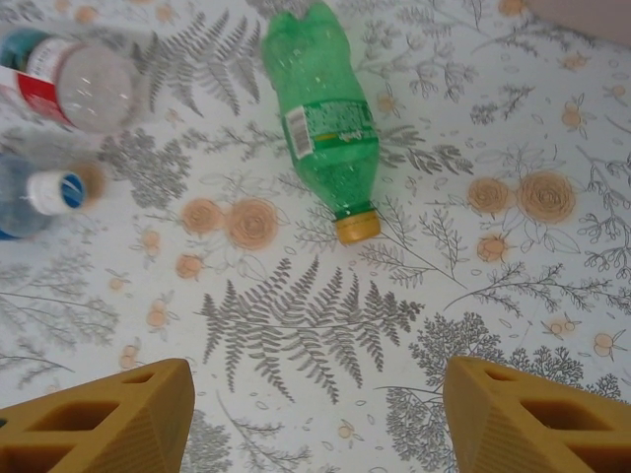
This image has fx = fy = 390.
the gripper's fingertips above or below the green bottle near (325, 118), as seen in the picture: Below
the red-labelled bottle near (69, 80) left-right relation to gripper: Left
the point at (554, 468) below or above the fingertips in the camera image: Below
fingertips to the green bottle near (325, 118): 183 millimetres
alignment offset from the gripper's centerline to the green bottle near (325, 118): 5 millimetres right, then 30 millimetres up
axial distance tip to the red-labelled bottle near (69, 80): 206 millimetres
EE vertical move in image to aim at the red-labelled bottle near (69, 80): Up
